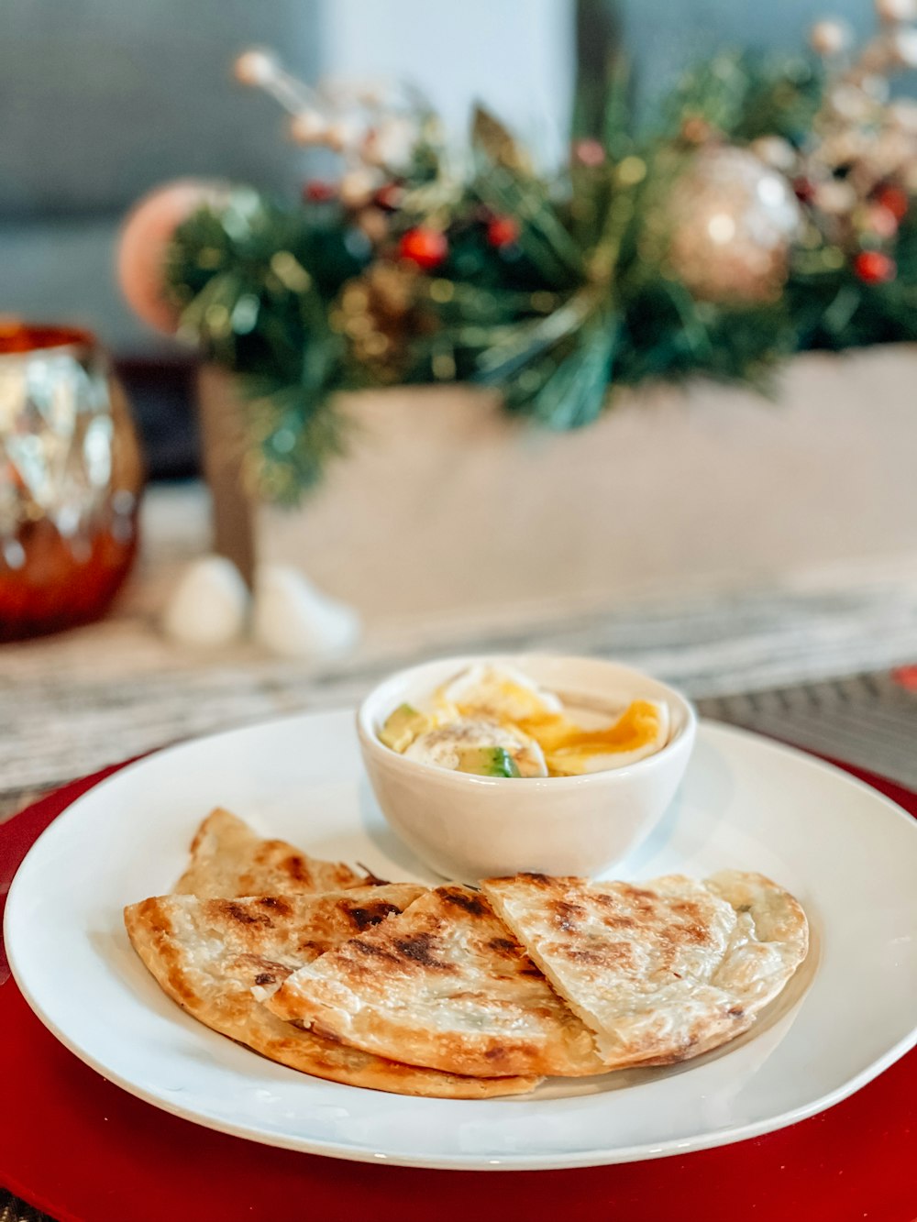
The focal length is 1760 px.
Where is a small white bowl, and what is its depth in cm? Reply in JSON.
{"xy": [526, 806], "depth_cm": 50.8}
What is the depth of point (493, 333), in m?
0.83
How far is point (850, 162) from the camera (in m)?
0.94
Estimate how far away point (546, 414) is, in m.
0.82
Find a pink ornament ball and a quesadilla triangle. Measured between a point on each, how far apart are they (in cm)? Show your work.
Pink ornament ball: at (156, 245), depth ~ 87.7 cm
Quesadilla triangle: at (260, 961), depth ~ 47.1 cm
Offset across the image ~ 29.3 cm
Depth offset = 87.7 - 47.1 = 40.6 cm
Straight-line distance = sqrt(offset across the image**2 + depth offset**2) = sqrt(29.3**2 + 40.6**2) = 50.1 cm
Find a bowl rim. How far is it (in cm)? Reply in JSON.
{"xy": [527, 782], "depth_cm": 50.7}
